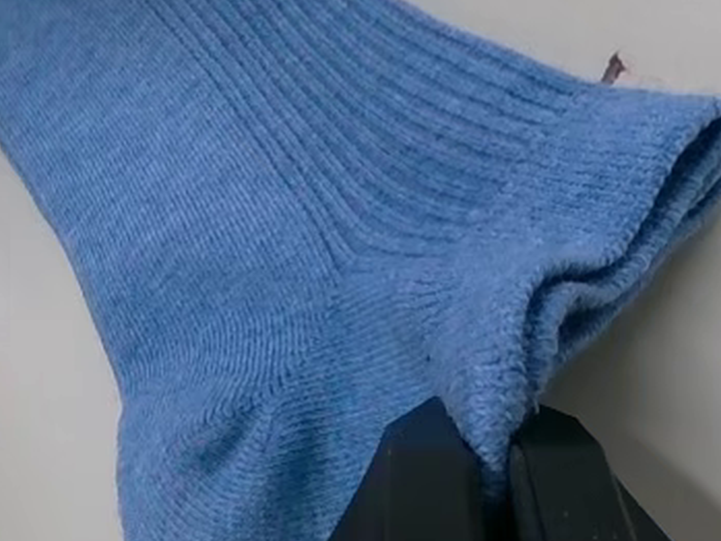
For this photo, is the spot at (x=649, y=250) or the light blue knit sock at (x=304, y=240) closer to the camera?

The spot at (x=649, y=250)

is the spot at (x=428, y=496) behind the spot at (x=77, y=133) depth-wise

No

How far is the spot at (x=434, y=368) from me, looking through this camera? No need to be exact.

About 9 cm

